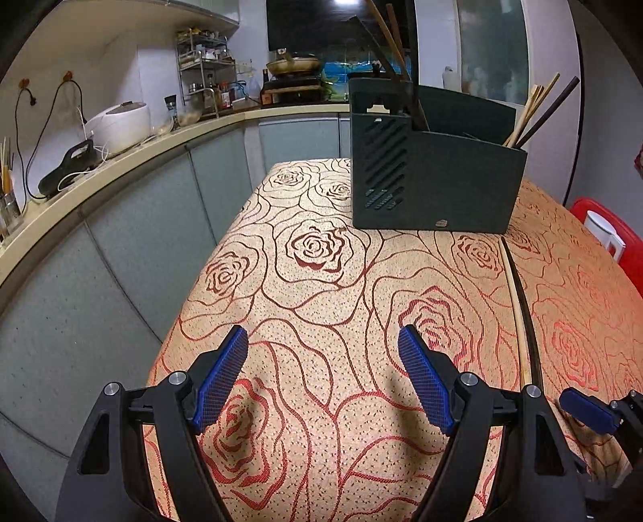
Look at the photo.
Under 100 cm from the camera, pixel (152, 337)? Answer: Yes.
